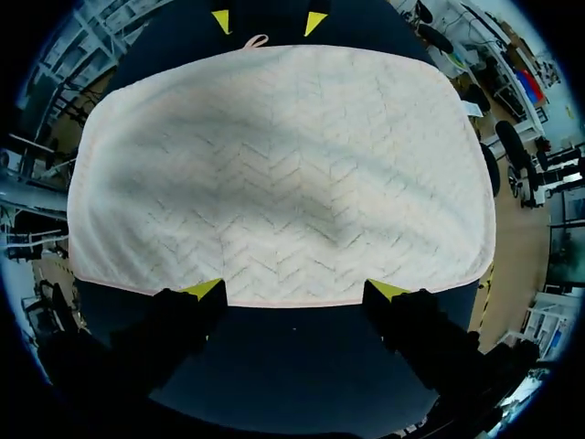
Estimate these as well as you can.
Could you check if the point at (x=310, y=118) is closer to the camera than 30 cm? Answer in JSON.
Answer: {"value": true}
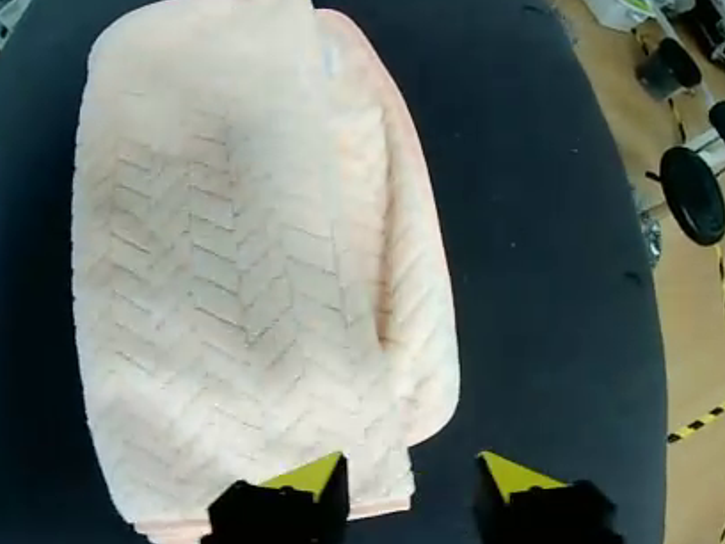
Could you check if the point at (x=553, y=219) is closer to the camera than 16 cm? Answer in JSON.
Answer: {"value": false}
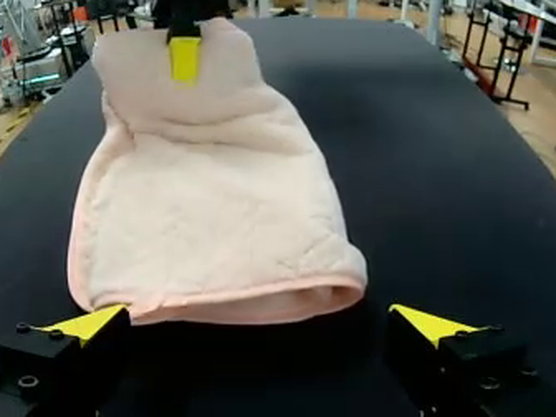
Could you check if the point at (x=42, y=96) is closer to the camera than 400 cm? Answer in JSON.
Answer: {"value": true}
